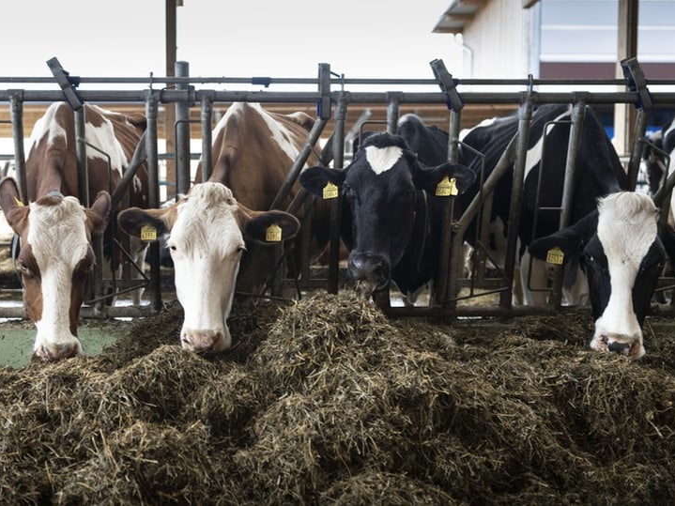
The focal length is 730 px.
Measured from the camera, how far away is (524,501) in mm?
2723

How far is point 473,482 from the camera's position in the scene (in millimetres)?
2728

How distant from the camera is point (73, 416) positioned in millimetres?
2843

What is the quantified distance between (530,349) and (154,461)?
7.22ft

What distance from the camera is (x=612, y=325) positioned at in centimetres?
414

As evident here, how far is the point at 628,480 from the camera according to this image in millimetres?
2891

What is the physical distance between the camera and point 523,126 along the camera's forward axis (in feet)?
16.1

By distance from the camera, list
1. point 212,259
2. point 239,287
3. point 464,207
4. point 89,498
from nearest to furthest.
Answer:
point 89,498 < point 212,259 < point 239,287 < point 464,207

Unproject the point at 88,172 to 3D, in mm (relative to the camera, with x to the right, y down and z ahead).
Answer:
(-1830, -594, 5288)

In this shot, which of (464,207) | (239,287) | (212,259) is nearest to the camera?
(212,259)

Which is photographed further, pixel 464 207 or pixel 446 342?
pixel 464 207

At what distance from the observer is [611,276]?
14.0 feet

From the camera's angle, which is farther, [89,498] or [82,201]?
[82,201]

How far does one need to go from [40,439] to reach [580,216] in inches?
151

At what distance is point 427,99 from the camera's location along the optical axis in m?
4.90

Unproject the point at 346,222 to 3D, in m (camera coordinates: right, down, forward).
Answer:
(0.07, -0.22, 5.45)

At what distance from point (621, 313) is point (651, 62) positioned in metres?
14.9

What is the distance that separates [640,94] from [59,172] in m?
3.92

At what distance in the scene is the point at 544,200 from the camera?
215 inches

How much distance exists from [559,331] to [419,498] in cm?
236

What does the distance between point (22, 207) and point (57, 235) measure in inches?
15.8

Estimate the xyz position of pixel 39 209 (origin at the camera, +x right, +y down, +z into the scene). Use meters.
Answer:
(-1.67, -0.24, 4.02)
